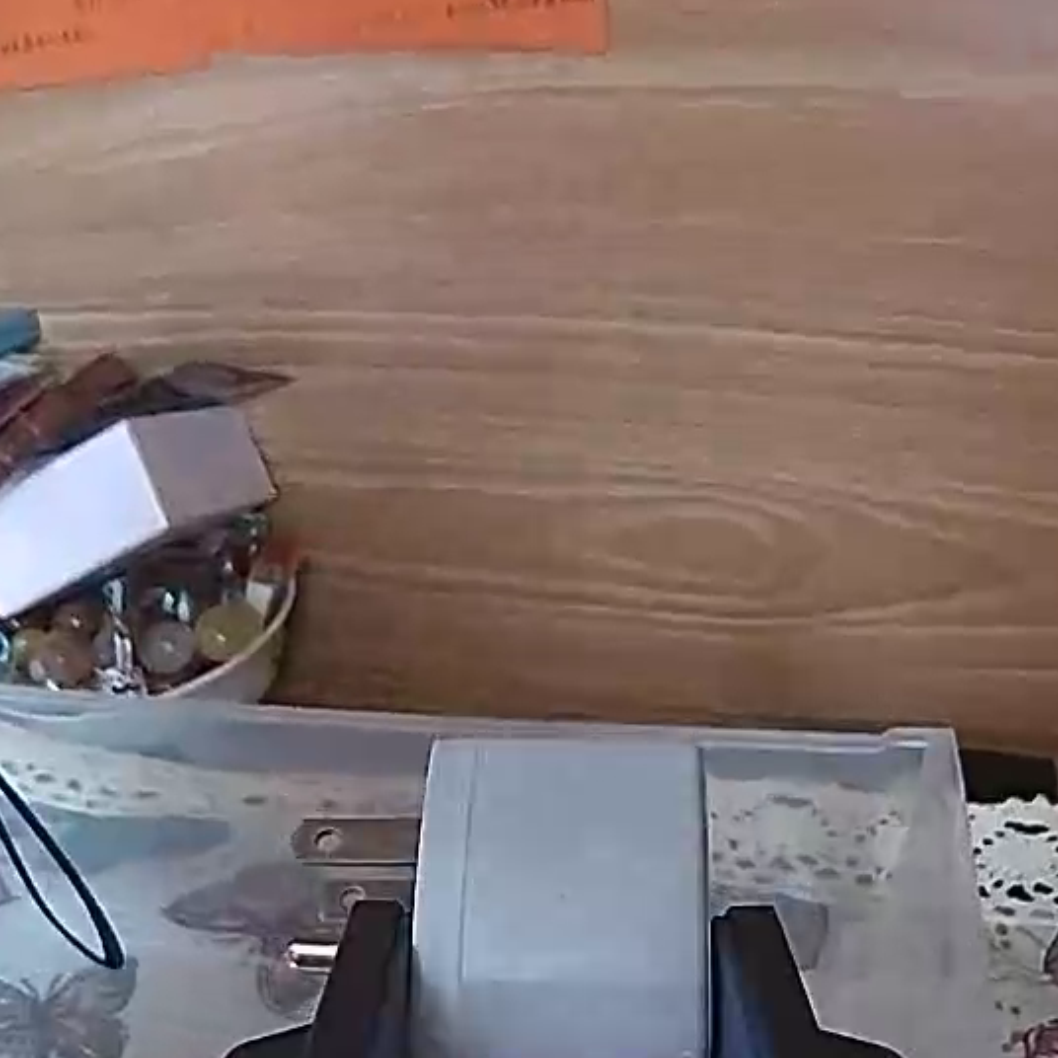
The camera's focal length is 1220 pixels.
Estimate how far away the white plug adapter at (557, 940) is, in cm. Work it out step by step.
Physical span ~ 2.6 cm
Opposite edges: (413, 940), (707, 940)
Span in the image = 707 - 413 = 294 px
Distance = focal length * physical span / span in the image = 1220 * 2.6 / 294 = 10.8 cm
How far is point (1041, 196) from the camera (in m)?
0.285
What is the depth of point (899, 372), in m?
0.324
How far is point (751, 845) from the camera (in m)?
0.320
